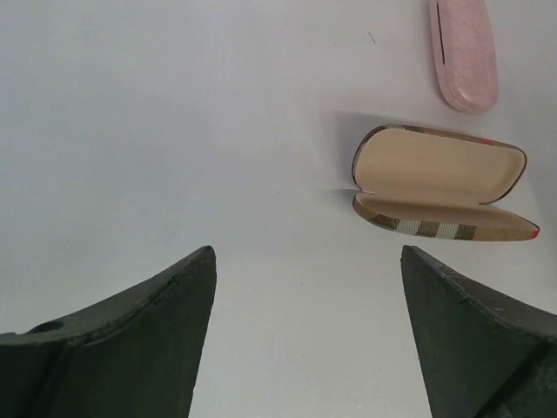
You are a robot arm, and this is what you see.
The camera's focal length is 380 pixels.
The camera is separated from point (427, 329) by 4.4 inches.
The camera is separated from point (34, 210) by 9.8 inches.
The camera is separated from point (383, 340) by 10.9 inches.
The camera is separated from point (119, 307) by 3.5 inches.
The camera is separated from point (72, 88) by 10.9 inches.
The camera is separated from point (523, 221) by 11.5 inches.
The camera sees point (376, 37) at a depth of 14.3 inches.
